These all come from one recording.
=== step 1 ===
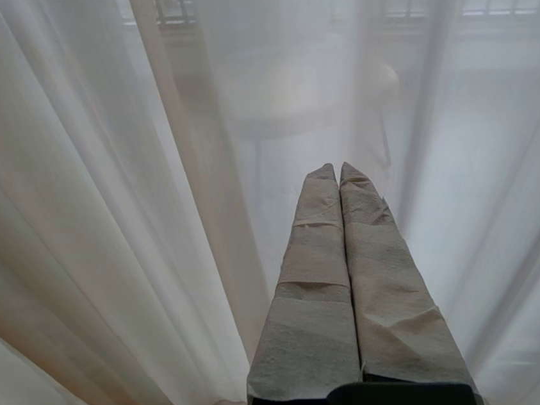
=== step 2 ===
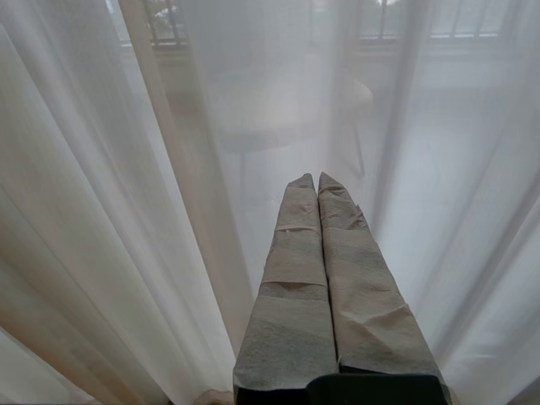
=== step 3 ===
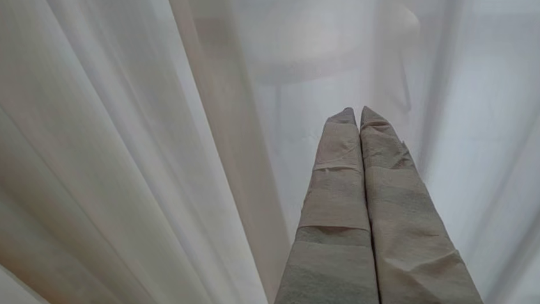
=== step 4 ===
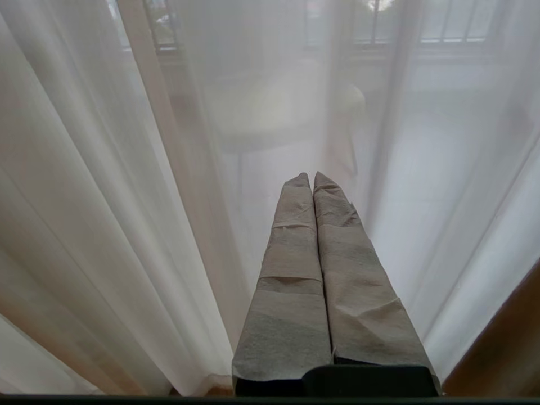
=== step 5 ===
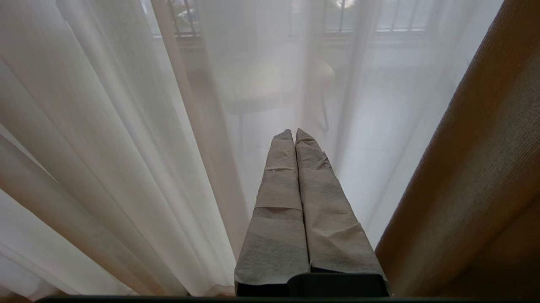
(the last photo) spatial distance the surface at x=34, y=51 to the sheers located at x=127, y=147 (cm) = 19
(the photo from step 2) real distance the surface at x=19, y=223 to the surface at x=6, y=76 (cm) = 19
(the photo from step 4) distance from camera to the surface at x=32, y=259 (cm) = 51
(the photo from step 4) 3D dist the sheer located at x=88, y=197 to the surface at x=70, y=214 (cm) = 3
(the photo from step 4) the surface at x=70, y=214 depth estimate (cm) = 49
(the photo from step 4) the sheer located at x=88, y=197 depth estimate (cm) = 49
